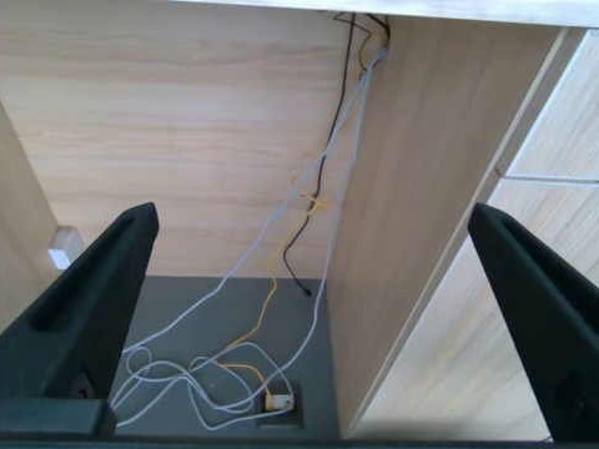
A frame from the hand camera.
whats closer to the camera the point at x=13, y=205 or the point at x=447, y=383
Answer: the point at x=447, y=383
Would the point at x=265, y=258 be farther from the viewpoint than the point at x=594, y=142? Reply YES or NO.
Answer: YES
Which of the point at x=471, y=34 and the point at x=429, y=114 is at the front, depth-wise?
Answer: the point at x=471, y=34
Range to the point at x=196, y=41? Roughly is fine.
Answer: 77 cm
